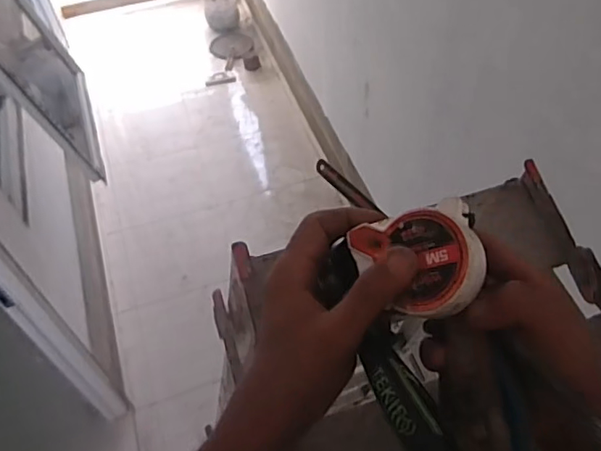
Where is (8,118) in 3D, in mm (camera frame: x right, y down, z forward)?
(-1010, -380, 2154)

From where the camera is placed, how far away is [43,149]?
253.6cm

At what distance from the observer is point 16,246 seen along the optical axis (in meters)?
1.806

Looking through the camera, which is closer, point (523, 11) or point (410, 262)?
point (410, 262)

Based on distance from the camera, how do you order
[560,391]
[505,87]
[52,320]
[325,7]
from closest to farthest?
[560,391]
[505,87]
[52,320]
[325,7]

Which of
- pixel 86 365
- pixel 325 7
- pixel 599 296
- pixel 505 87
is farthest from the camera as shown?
pixel 325 7

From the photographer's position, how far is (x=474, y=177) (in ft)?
4.841

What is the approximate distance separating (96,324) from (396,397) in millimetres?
2303

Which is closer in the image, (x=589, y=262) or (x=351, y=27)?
(x=589, y=262)

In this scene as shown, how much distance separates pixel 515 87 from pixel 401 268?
1.099 metres

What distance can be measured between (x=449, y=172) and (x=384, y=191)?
73.9 centimetres

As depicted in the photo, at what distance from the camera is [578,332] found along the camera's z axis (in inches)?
11.35

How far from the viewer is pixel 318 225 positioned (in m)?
0.343

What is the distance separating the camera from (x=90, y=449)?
7.882 feet

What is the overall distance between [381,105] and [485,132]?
836 millimetres

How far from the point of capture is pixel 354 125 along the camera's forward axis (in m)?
2.428

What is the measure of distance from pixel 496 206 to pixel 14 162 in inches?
77.44

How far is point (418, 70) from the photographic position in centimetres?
162.9

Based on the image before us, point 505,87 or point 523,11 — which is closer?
point 523,11

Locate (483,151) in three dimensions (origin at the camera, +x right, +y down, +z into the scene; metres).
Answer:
(0.499, -0.202, 1.417)

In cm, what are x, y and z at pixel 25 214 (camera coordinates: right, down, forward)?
(-85.1, -3.3, 191.8)

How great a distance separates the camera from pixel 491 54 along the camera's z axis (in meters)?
1.294

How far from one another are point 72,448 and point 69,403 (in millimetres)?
180
